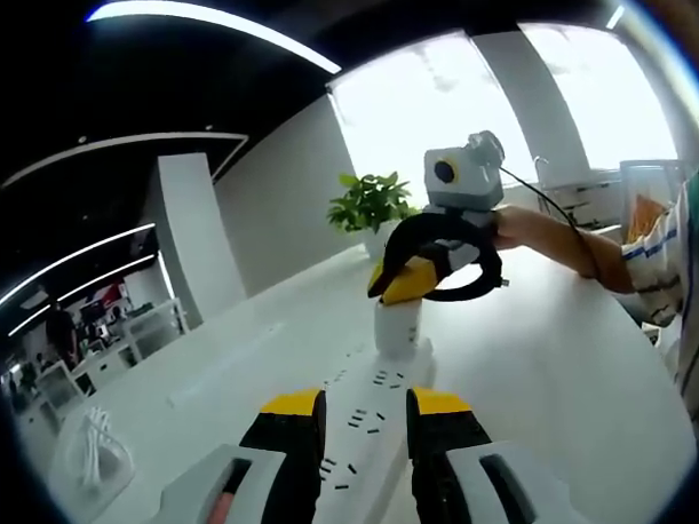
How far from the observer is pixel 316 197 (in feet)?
8.838

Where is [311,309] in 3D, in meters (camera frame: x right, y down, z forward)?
(-0.087, 0.108, 0.544)

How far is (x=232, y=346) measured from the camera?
463 millimetres

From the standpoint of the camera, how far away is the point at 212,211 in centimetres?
283.4

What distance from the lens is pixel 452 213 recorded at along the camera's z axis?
0.769 feet

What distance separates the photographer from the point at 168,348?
24.10 inches

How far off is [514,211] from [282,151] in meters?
3.033

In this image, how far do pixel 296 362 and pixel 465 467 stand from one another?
0.304 meters

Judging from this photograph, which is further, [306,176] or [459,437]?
[306,176]

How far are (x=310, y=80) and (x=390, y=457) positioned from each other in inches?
119.71

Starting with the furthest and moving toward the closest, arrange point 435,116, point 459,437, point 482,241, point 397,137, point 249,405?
point 397,137, point 435,116, point 249,405, point 482,241, point 459,437

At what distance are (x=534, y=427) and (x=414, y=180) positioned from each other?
231.0 centimetres

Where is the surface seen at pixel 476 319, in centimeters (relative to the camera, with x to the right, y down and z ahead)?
(15.7, 7.0, 26.4)

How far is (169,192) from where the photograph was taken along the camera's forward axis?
229.8 cm

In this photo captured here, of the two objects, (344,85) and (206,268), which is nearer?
(344,85)

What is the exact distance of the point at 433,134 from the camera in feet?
6.343

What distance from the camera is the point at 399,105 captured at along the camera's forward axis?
6.516ft

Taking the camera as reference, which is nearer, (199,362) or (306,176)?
(199,362)

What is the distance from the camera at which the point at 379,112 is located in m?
2.111

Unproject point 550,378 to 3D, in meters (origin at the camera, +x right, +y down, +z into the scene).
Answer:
(0.161, 0.090, 0.125)

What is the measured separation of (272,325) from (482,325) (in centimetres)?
43.9

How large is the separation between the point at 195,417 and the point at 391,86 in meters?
2.700

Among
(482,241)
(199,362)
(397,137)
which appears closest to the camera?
(482,241)
